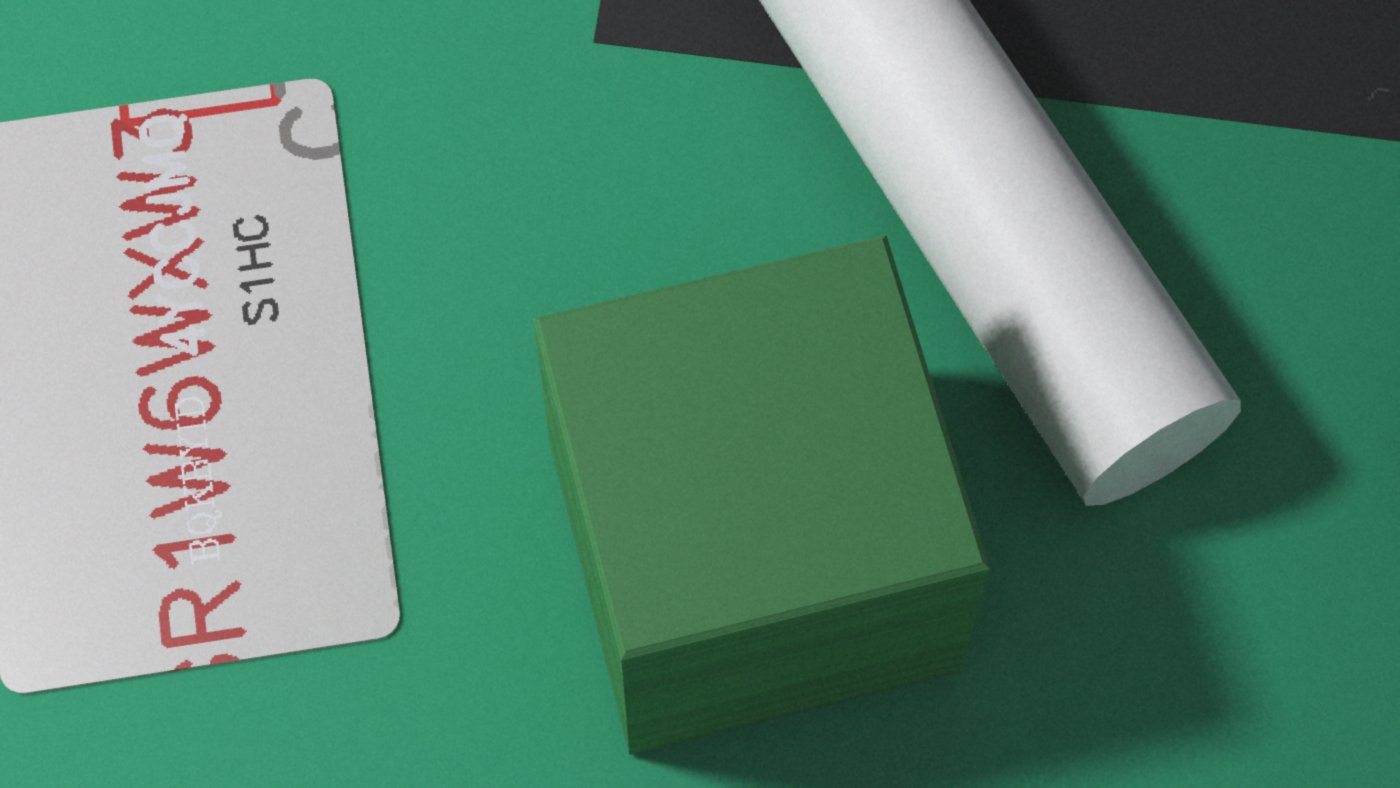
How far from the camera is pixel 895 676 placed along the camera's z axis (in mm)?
386

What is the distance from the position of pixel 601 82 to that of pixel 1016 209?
7.0cm

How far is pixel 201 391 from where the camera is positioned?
0.407 meters

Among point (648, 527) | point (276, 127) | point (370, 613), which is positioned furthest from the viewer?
point (276, 127)

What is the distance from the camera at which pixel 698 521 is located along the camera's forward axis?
352 mm

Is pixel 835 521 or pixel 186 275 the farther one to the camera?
pixel 186 275

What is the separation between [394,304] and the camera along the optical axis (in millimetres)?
413

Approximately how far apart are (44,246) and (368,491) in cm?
6.0

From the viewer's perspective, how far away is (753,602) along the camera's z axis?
0.349 metres

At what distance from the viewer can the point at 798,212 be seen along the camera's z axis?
418 millimetres

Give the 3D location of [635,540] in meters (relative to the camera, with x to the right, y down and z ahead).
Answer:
(-0.008, 0.018, 0.352)

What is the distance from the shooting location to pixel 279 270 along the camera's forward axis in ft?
1.358

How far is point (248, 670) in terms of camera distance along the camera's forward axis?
1.289 ft

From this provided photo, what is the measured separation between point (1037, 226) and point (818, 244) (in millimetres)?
39

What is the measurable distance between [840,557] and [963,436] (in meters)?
0.060

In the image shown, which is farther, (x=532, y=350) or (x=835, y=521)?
(x=532, y=350)

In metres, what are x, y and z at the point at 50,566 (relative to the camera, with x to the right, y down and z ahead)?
(-0.088, 0.023, 0.397)

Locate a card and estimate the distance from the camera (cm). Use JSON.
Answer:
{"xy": [183, 392], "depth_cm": 40.7}
